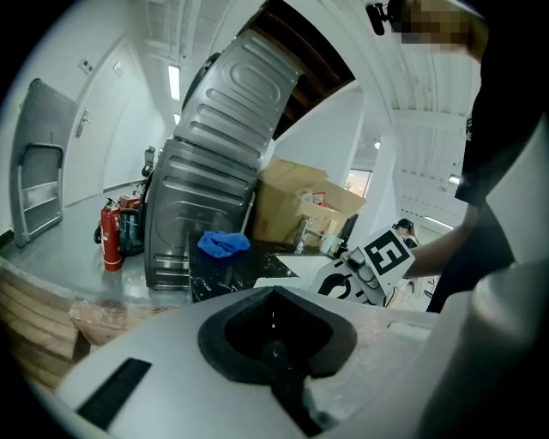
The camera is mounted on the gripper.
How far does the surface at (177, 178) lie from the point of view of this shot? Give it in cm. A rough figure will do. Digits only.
49
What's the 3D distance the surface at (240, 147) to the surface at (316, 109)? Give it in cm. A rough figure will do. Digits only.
169
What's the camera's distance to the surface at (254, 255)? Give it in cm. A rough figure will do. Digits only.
39
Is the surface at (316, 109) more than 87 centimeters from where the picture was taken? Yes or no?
Yes
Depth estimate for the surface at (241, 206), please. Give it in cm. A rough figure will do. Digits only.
73
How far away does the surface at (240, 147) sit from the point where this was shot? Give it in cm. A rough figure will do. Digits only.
60
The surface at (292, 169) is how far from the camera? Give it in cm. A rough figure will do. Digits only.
79
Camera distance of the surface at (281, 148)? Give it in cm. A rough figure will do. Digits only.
199
